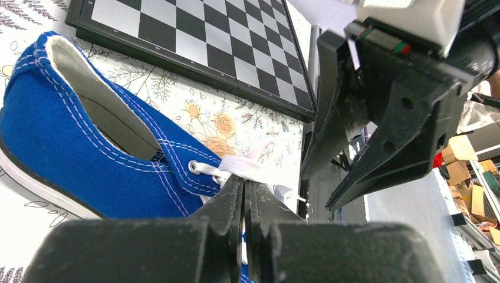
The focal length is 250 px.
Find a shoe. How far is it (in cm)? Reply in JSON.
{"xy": [96, 152], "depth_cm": 12.6}
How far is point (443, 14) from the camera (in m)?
0.12
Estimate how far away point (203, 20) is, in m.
0.30
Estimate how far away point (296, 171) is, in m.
0.32
